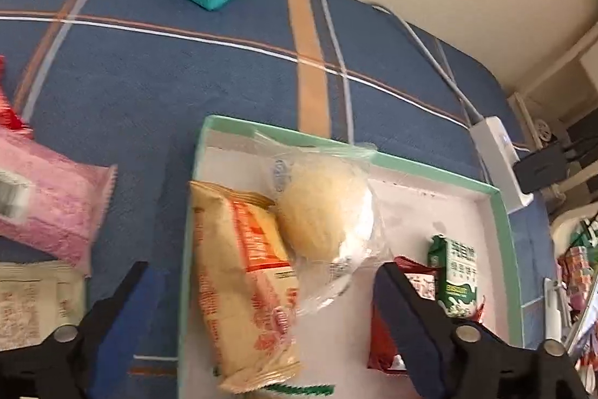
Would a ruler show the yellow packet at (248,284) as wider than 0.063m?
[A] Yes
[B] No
B
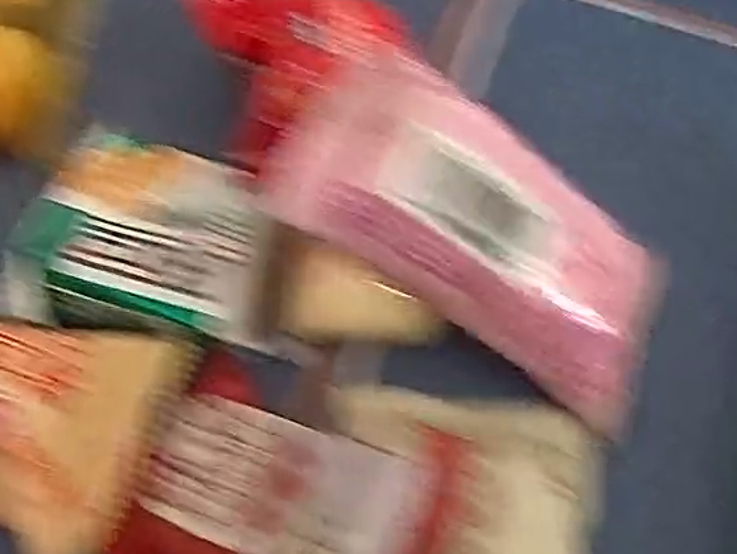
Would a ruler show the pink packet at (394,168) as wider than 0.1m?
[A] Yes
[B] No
B
